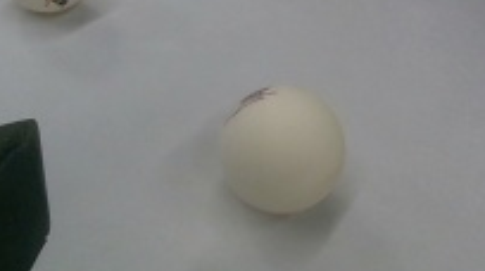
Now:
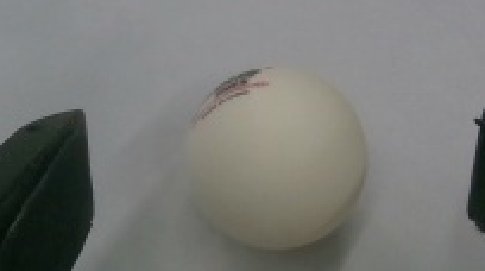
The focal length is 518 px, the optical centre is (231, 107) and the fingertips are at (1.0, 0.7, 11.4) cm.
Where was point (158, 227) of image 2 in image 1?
[193, 208]
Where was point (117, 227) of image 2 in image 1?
[159, 214]
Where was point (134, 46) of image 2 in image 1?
[174, 87]
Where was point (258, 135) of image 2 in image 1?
[270, 125]
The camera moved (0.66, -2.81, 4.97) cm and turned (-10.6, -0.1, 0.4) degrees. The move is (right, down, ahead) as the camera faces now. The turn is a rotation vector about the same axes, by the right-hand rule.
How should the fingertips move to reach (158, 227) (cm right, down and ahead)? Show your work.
Same point in image 1: (193, 208)
Lens distortion: small
Without the rotation = (193, 208) rotated by (10.6, 0.1, -0.4) degrees = (195, 111)
Shift in y = 111 - 227 = -116 px
Pixels from centre = 111 - 107 = 4 px
Depth = (focal length × move down - pixels from centre × move ahead) / shift = (518 × (-2.81) - 4 × 4.97) / (-116) = (-1455.58 - 19.88) / (-116) = -1475.46 / (-116) = 12.7 cm
Right of the camera = (x - centre x) × depth / focal length = (158 - 231) × 12.7 / 518 = -1.8 cm
Down from the camera = (y - centre y) × depth / focal length = (227 - 107) × 12.7 / 518 = 2.9 cm
From the fingertips = (right, down, depth) - fingertips = (-1.8, 2.9, 12.7) - (1.0, 0.7, 11.4) = (-2.8, 2.2, 1.3) cm
Is that point where the fingertips would close? no
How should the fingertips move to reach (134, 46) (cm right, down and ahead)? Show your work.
Same point in image 1: (174, 87)
Lens distortion: small
Without the rotation = (174, 87) rotated by (10.6, 0.1, -0.4) degrees = (173, -10)
Shift in y = -10 - 46 = -56 px
Pixels from centre = -10 - 107 = -117 px
Depth = (focal length × move down - pixels from centre × move ahead) / shift = (518 × (-2.81) - (-117) × 4.97) / (-56) = (-1455.58 - (-581.49)) / (-56) = -874.09 / (-56) = 15.6 cm
Right of the camera = (x - centre x) × depth / focal length = (134 - 231) × 15.6 / 518 = -2.9 cm
Down from the camera = (y - centre y) × depth / focal length = (46 - 107) × 15.6 / 518 = -1.8 cm
From the fingertips = (right, down, depth) - fingertips = (-2.9, -1.8, 15.6) - (1.0, 0.7, 11.4) = (-3.9, -2.5, 4.2) cm
Is that point where the fingertips would close? no
